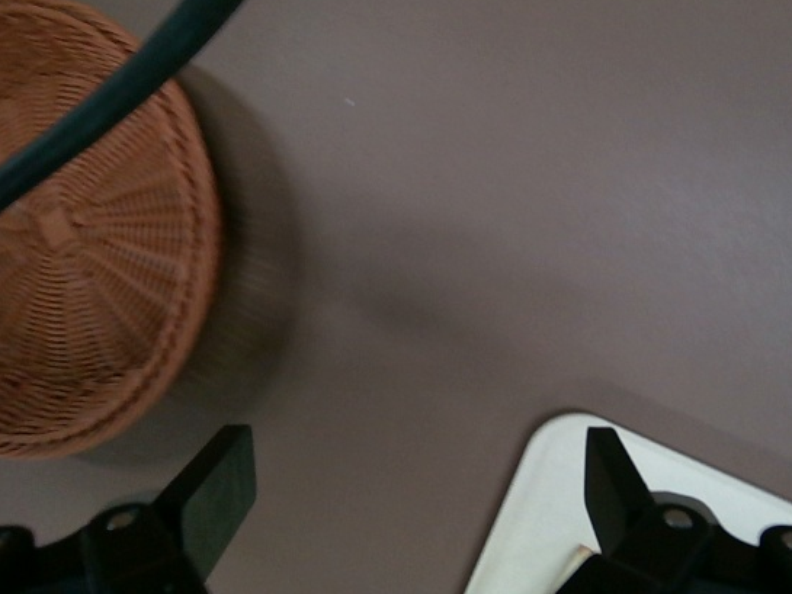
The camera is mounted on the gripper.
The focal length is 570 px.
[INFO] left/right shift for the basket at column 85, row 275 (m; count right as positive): -0.250
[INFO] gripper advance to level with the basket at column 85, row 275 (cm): 22.8
